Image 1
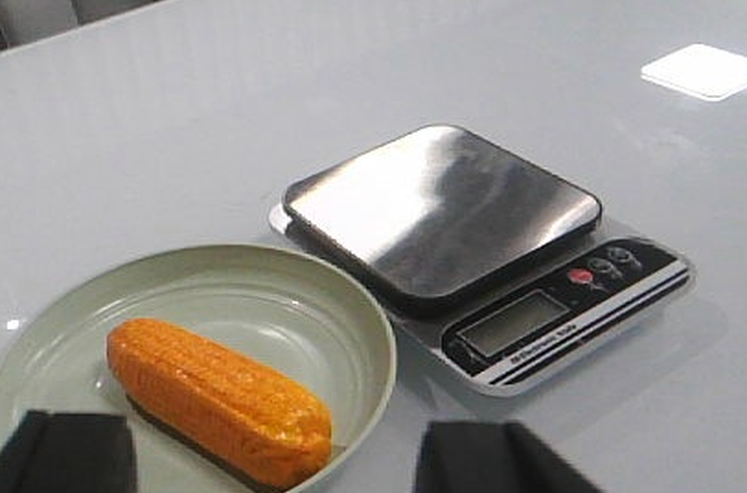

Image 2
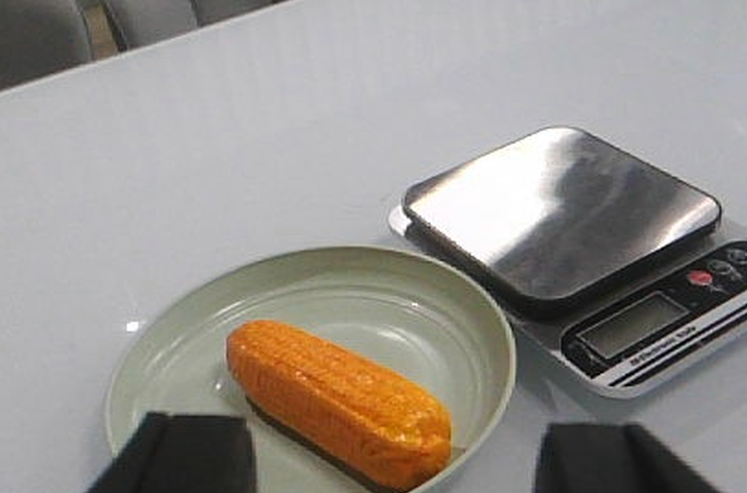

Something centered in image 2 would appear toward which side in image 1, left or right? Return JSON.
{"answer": "left"}
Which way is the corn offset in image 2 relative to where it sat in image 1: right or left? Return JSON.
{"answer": "right"}
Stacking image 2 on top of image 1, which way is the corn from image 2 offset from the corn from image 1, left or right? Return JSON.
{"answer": "right"}
